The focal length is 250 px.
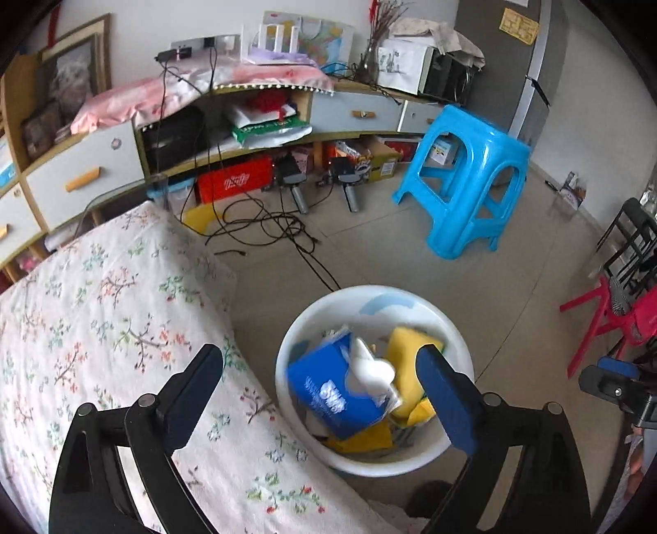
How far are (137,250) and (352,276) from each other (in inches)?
19.78

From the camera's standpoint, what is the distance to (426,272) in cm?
70.0

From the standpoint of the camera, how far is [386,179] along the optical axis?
1.069 metres

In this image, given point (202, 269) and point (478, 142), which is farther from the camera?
point (478, 142)

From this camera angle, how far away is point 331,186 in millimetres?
935

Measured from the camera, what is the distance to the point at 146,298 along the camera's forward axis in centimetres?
21.5

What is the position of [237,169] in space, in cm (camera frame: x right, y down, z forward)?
(-27.9, -35.6, 75.1)

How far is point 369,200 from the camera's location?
0.916m

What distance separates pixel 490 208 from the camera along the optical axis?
2.874 feet

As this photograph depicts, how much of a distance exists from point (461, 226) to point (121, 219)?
902mm

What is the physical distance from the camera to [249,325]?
517mm

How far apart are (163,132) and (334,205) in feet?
1.997

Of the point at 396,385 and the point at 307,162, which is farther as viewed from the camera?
the point at 307,162

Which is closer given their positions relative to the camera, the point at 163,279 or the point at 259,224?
the point at 163,279

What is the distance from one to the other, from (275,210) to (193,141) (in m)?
0.351

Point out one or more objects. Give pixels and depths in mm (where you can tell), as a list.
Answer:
- yellow sponge (411,349)
- white bin (431,456): 159 mm
- blue box (333,390): 191 mm

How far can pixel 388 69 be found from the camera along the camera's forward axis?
88.4 centimetres

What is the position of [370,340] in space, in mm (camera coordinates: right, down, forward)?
(57, 72, 276)
